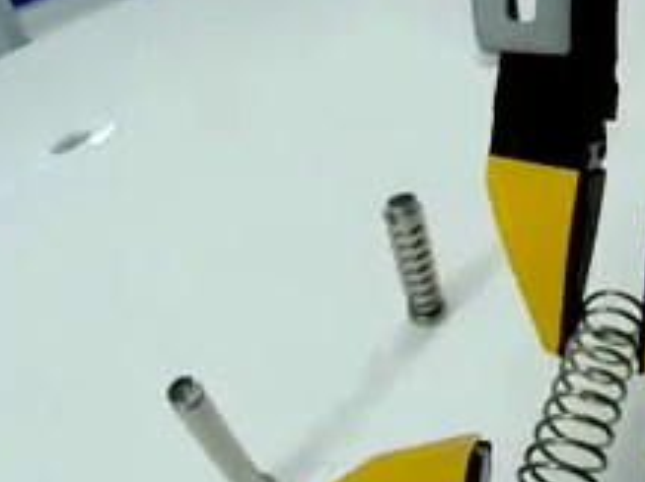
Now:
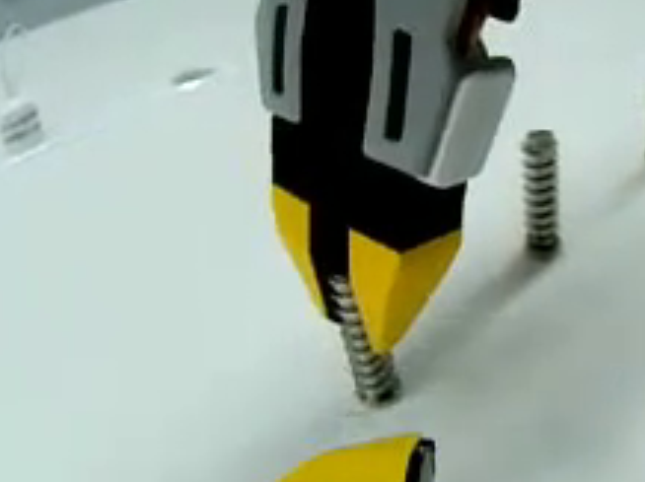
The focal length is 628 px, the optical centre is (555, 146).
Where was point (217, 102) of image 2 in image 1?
[102, 165]
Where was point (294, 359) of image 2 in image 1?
[187, 473]
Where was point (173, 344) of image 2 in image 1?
[71, 467]
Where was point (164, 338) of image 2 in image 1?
[62, 461]
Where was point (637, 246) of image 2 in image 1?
hidden
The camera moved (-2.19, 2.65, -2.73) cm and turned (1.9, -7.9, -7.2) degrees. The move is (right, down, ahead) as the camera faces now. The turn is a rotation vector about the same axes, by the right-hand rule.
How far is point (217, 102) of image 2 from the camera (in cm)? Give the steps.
Same point in image 1: (102, 165)
Lens distortion: too large to triangulate
Depth ≈ 43.8 cm
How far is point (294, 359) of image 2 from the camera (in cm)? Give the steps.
Same point in image 1: (187, 473)
Lens distortion: too large to triangulate
Depth ≈ 21.7 cm
